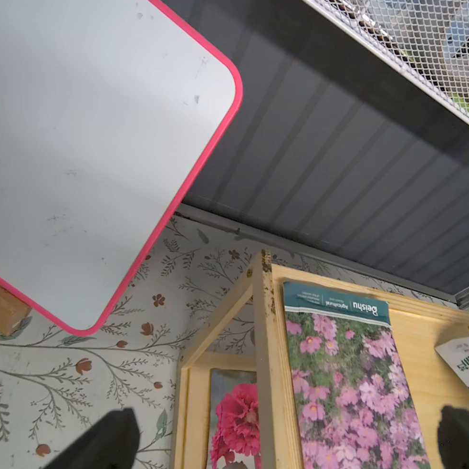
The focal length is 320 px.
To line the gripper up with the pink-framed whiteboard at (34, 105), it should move 207 millimeters left and 63 millimeters up.
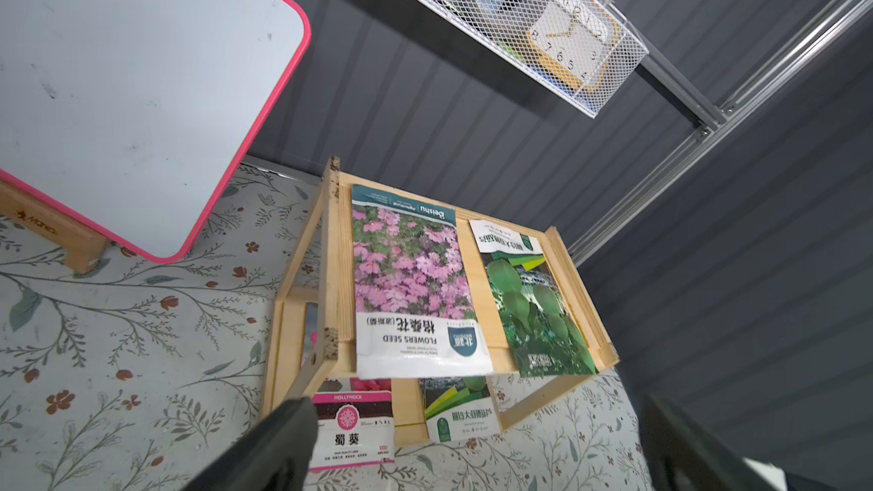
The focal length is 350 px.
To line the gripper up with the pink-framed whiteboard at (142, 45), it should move 303 millimeters left and 79 millimeters up.
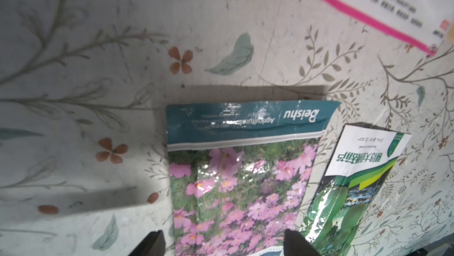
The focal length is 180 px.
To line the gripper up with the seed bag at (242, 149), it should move 13 millimeters right and 33 millimeters up.
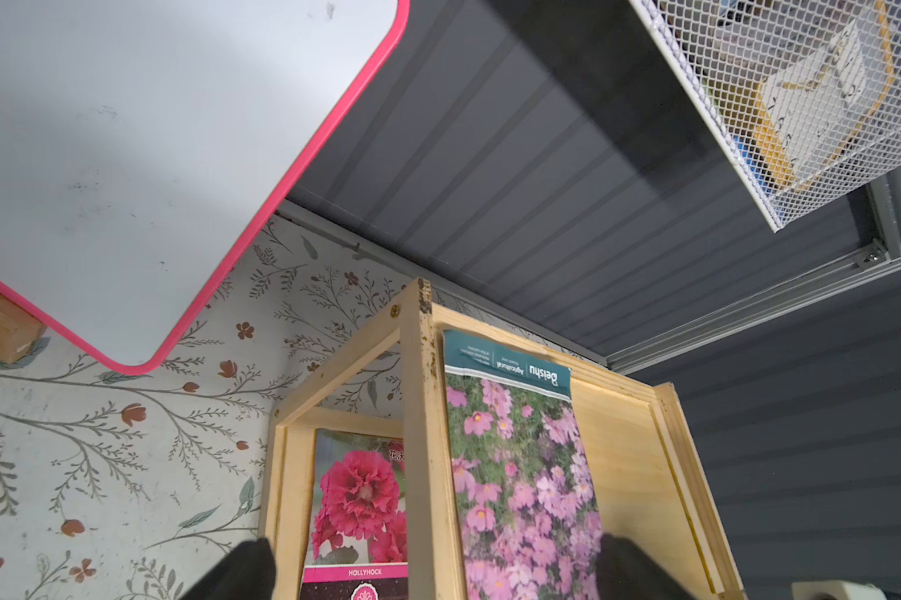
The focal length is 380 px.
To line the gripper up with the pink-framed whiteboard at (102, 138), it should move 173 millimeters left and 86 millimeters up.
